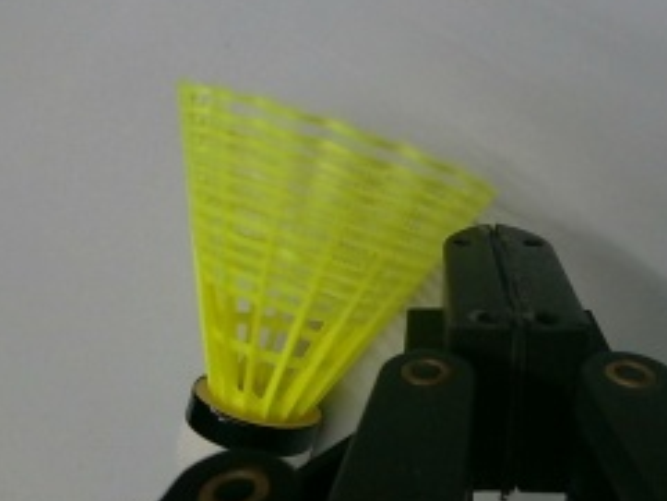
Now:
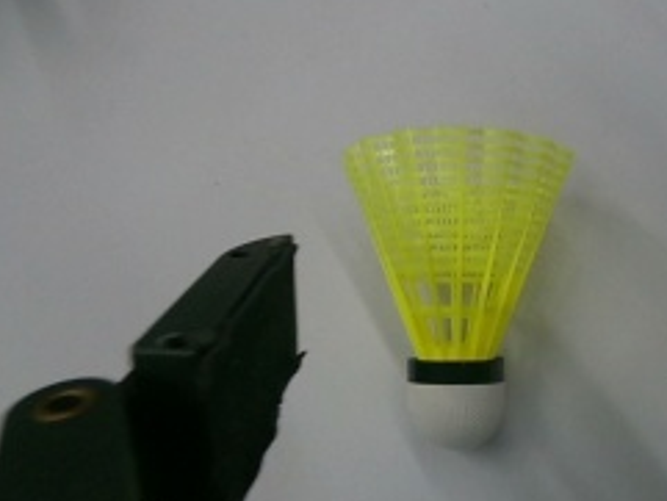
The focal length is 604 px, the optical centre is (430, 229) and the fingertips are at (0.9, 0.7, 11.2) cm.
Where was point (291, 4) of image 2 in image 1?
[11, 24]
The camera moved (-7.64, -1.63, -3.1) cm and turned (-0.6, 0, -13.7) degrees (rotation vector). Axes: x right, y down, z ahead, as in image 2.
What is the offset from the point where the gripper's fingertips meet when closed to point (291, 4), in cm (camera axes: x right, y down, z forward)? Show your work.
Same point in image 1: (11, 24)
Lens distortion: small
Without the rotation = (11, 24) rotated by (0.6, 0, 13.7) degrees = (71, -77)
Shift in x = 71 − 291 = -220 px
Pixels from centre = 71 − 430 = -359 px
Depth = (focal length × move right − pixels from centre × move ahead) / shift = (604 × (-7.64) − (-359) × (-3.1)) / (-220) = (-4614.56 − 1112.9) / (-220) = -5727.46 / (-220) = 26.0 cm
Right of the camera = (x − centre x) × depth / focal length = (291 − 430) × 26.0 / 604 = -6.0 cm
Down from the camera = (y − centre y) × depth / focal length = (4 − 229) × 26.0 / 604 = -9.7 cm
Offset = (right, down, depth) − fingertips = (-6.0, -9.7, 26.0) − (0.9, 0.7, 11.2) = (-6.9, -10.4, 14.8) cm
Between the fingers? no
